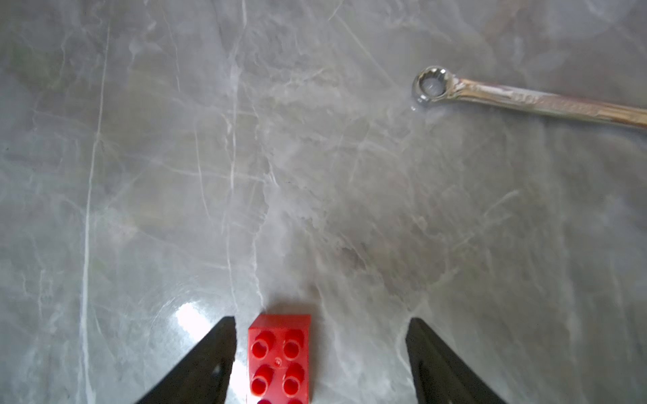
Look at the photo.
Q: how far is the desk near (x=315, y=175) from the spot at (x=469, y=364) in real life
Answer in cm. Number only.
A: 13.9
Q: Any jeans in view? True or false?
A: false
